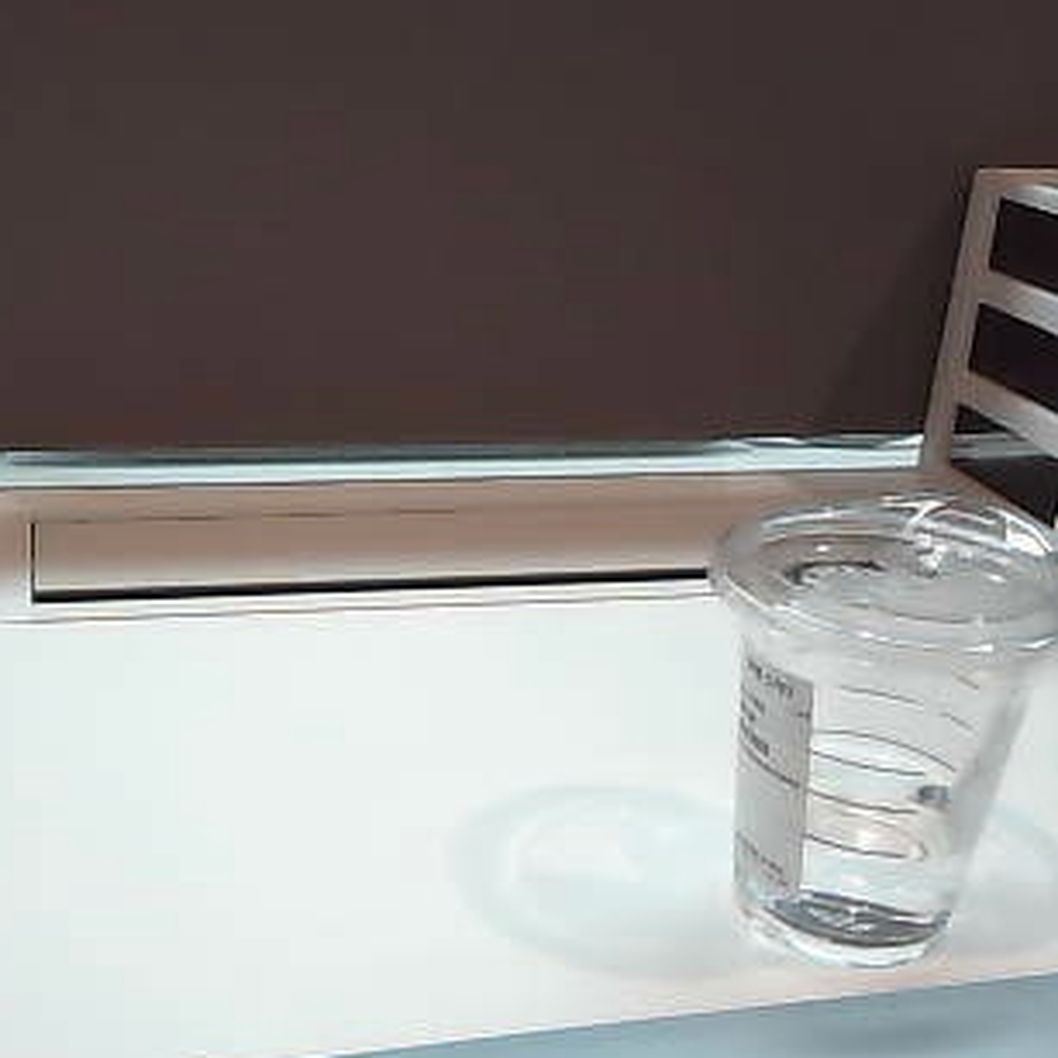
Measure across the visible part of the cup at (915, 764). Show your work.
Actual size ≈ 12.6 cm
Edge pixels: (897, 492), (928, 949)
Apparent size = √((928 − 897)² + (949 − 492)²) = 458 px
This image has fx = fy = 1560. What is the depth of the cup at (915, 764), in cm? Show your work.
Distance from the camera = focal length × actual size ÷ apparent size = 1560 × 12.6 ÷ 458 = 42.9 cm
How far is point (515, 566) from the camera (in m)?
0.678
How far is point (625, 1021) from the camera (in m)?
0.400
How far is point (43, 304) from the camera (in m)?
0.697
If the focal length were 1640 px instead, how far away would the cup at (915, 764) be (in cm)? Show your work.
Distance from the camera = focal length × actual size ÷ apparent size = 1640 × 12.6 ÷ 458 = 45.1 cm
